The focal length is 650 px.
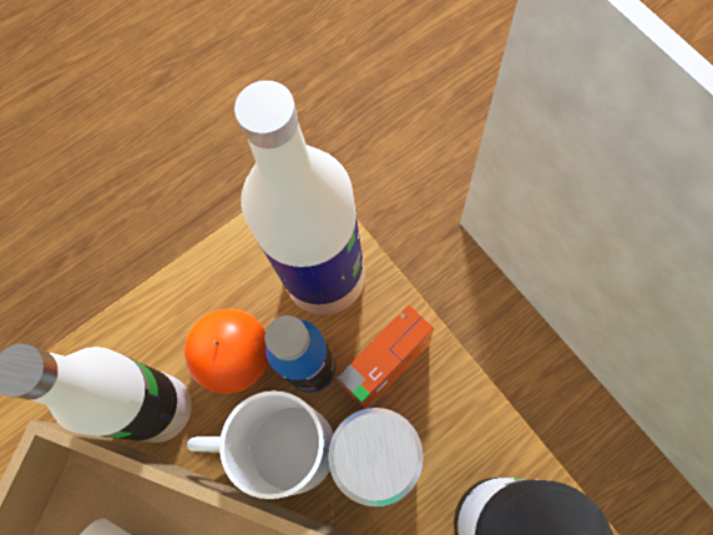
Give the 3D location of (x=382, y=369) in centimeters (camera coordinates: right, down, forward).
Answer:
(2.0, 8.1, 51.5)

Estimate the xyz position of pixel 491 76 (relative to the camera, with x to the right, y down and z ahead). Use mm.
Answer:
(290, -410, 1397)

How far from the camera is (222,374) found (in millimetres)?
537

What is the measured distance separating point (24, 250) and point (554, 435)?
3.604 ft

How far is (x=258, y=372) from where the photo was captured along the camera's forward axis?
55.4 centimetres

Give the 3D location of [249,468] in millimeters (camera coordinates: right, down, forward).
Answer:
(-88, 166, 542)

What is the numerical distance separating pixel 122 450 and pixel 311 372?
17.8 centimetres

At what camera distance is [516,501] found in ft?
1.197

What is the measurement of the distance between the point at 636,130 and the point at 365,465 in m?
0.440

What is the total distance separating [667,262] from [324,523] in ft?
1.616

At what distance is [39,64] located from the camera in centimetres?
147.1

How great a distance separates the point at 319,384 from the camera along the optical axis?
1.834ft

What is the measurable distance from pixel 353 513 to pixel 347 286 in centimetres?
19.3

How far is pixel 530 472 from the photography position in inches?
21.91

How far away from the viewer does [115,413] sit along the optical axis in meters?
0.448

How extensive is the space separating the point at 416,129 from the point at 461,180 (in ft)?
0.488

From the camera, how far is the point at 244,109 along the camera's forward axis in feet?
1.092

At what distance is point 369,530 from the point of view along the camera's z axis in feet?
1.804
